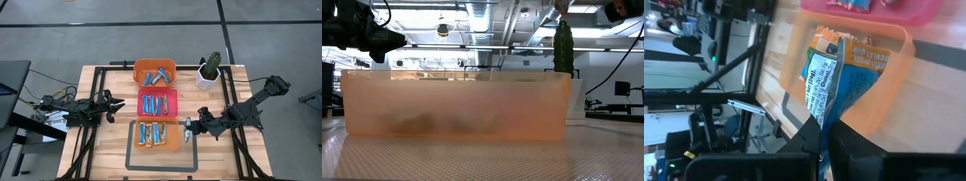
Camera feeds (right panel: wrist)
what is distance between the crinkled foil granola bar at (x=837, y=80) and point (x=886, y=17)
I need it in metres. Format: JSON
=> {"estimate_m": 0.269}
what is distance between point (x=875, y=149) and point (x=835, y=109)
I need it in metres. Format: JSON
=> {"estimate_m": 0.025}
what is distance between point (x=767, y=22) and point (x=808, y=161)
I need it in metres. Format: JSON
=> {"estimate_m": 0.612}
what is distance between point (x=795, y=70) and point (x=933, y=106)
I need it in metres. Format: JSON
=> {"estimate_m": 0.335}
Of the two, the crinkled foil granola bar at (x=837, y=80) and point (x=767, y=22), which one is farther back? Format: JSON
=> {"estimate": "point (x=767, y=22)"}
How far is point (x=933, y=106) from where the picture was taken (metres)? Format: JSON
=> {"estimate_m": 0.230}
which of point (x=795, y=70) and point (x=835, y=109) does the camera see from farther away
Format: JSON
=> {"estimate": "point (x=795, y=70)"}
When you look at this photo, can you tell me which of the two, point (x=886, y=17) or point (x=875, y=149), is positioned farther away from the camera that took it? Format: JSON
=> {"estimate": "point (x=886, y=17)"}
